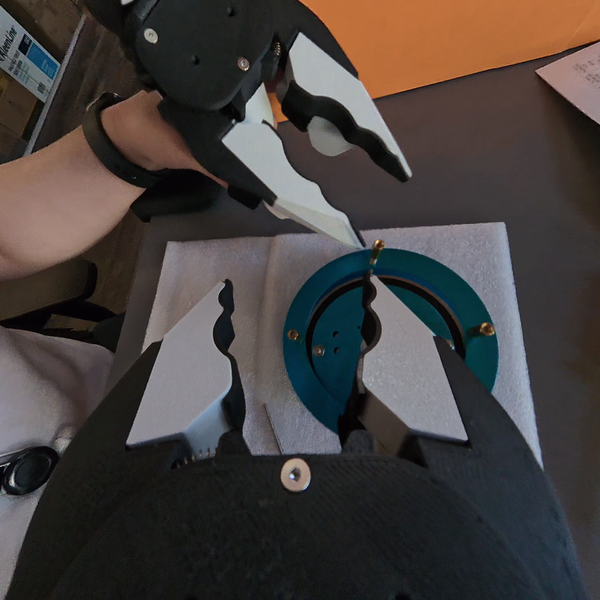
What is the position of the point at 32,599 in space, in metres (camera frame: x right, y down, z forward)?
(-0.042, 0.047, 0.039)

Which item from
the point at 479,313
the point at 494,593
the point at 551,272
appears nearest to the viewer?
the point at 494,593

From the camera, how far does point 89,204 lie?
9.33 inches

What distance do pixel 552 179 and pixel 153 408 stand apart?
0.880ft

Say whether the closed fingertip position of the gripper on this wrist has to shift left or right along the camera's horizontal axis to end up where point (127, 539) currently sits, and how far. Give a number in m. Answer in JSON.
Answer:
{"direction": "left", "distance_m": 0.027}

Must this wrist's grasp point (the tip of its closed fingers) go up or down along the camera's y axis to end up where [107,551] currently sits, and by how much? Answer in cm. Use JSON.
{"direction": "down", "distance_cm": 5.4}

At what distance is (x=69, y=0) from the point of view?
2.031 meters

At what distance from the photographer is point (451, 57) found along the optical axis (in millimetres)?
204

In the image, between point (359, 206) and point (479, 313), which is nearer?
point (479, 313)

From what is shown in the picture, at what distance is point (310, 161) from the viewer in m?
0.235

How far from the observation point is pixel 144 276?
246 mm

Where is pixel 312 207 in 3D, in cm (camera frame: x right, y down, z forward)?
(0.7, -5.4, 14.7)

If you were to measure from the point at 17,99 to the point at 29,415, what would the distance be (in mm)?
2725

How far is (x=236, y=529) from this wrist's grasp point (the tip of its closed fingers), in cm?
12.2

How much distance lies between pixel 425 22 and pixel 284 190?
174mm

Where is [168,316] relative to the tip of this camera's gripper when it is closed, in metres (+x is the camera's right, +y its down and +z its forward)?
(-0.114, 0.028, 0.069)

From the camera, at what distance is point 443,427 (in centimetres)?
6.2

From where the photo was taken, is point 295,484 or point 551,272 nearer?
point 295,484

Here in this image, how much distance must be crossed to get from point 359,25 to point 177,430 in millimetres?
270

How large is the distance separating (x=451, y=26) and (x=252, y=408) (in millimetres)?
314

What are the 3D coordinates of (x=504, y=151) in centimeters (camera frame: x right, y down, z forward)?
(15.5, -11.3, 19.1)

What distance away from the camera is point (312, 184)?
14.6cm

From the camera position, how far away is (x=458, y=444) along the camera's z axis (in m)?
0.059

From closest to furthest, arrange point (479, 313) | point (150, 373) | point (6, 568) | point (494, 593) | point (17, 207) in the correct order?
point (494, 593) → point (150, 373) → point (479, 313) → point (6, 568) → point (17, 207)

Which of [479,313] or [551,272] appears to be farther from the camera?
[551,272]

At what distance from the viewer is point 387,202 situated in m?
0.204

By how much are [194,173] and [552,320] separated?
30.5 centimetres
